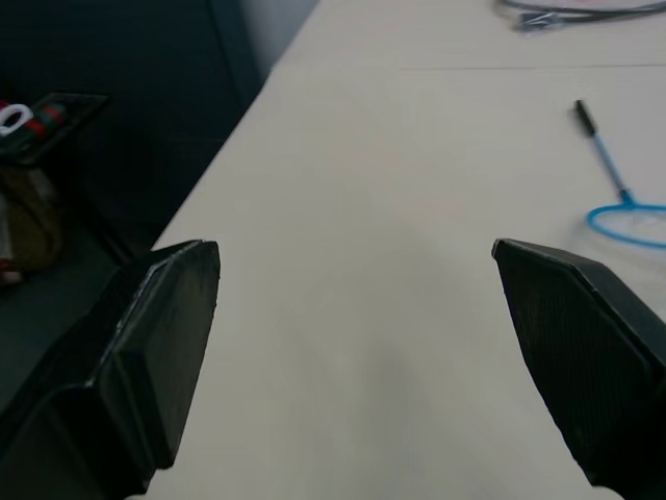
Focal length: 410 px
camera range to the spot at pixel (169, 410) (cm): 6.8
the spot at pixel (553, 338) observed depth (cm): 7.5
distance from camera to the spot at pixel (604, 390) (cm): 6.3
